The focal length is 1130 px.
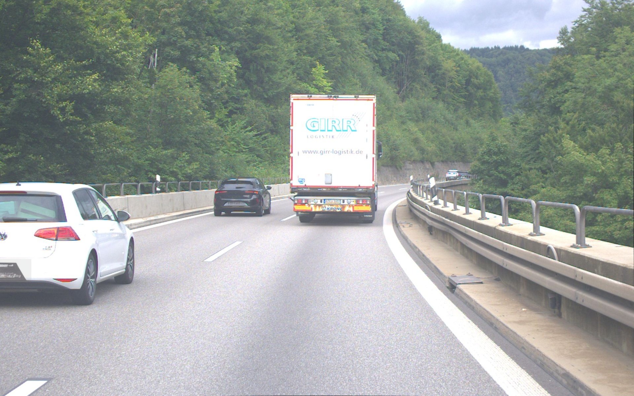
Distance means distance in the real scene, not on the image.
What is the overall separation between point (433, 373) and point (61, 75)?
93.8 ft

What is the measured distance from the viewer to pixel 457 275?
53.1 ft

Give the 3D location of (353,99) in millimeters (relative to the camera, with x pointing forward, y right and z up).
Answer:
(32836, 1121, 2726)

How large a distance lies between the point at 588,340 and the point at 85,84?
29117 mm

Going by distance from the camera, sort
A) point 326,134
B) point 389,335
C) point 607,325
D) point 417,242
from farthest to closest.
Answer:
point 326,134 → point 417,242 → point 389,335 → point 607,325

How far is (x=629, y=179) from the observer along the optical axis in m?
50.0

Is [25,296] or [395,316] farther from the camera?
[395,316]

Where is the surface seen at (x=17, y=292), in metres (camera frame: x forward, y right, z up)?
(11.44, -3.01, -0.99)

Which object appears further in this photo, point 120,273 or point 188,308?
point 120,273

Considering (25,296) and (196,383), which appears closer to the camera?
(196,383)

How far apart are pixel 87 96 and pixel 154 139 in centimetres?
1606

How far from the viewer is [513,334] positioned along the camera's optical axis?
35.4 feet

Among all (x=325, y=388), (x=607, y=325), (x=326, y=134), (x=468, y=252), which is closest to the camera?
(x=325, y=388)

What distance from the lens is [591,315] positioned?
403 inches

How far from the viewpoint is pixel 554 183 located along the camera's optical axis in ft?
174

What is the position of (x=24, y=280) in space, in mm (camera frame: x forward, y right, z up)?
(11460, -2939, -867)

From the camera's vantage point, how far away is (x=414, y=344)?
10.6m

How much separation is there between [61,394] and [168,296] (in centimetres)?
646

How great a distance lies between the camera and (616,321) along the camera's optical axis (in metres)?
9.47

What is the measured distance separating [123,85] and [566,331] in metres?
30.1

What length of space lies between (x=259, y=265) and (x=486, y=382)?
10670 millimetres

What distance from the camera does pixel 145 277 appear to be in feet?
54.8

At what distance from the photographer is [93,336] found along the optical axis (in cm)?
1081
